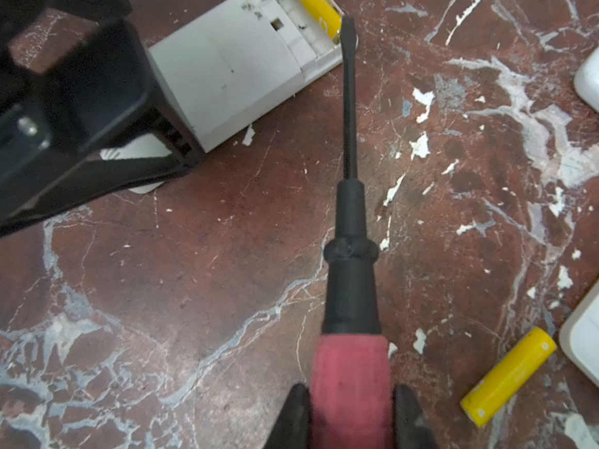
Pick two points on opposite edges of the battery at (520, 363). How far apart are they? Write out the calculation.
True span ~ 4.3 cm
Edges: (468, 416), (549, 335)
Span in the image = sqrt((549 - 468)**2 + (416 - 335)**2) = 115 px
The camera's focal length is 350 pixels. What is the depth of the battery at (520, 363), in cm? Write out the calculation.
Depth = focal length * true span / span in the image = 350 * 4.3 / 115 = 13.1 cm
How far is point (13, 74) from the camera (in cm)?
7.4
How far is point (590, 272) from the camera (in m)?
0.15
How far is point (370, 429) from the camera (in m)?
0.08
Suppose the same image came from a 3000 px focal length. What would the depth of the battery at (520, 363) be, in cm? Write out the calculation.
Depth = focal length * true span / span in the image = 3000 * 4.3 / 115 = 112.2 cm
